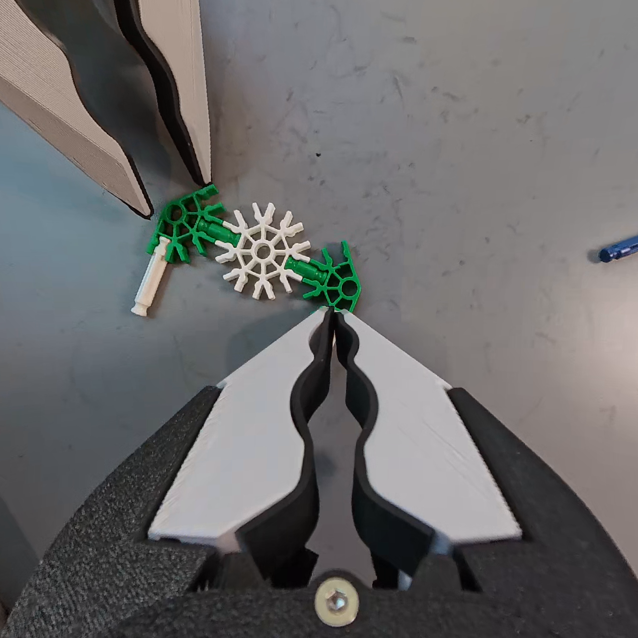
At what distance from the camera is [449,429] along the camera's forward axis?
0.267 feet

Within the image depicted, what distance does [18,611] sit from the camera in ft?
0.176

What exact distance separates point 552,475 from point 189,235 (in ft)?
0.480

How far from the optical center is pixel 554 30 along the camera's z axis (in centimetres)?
16.4

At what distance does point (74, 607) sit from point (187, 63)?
148 millimetres

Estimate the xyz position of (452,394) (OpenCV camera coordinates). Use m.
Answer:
(0.033, 0.019, 0.092)

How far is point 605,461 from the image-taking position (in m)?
0.155

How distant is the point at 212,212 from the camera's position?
0.163 m

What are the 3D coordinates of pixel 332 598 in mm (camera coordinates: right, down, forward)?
(2, 39, 49)

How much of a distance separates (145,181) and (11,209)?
2.20 inches

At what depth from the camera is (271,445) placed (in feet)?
0.259

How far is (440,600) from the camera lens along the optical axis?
47 mm

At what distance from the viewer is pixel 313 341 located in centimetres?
11.7

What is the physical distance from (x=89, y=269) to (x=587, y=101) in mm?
216

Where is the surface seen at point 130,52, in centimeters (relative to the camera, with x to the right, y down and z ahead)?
(-7.5, -10.5, 17.1)

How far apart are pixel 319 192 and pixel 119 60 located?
3.76 inches

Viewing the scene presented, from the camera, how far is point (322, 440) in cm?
16.1
